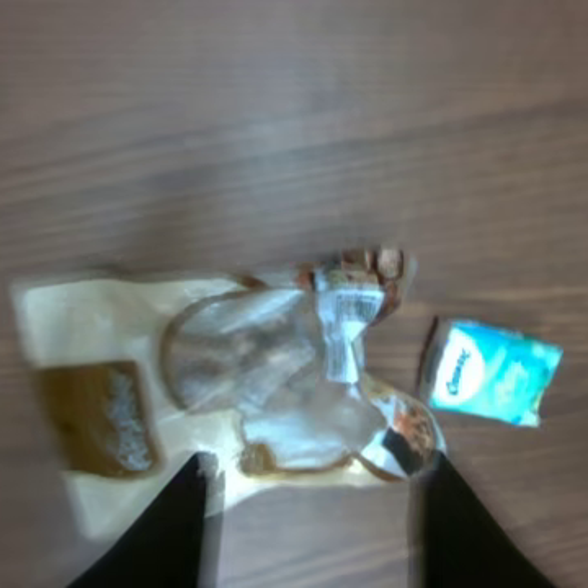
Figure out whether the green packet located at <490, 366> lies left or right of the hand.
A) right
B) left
A)
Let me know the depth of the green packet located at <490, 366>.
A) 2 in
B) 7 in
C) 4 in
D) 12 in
D)
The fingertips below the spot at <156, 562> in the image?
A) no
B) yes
A)
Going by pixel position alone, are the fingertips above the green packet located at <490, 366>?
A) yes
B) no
B)
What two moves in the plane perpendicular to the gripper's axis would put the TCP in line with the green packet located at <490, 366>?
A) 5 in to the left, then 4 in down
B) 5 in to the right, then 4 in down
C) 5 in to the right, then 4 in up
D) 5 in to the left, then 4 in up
B)
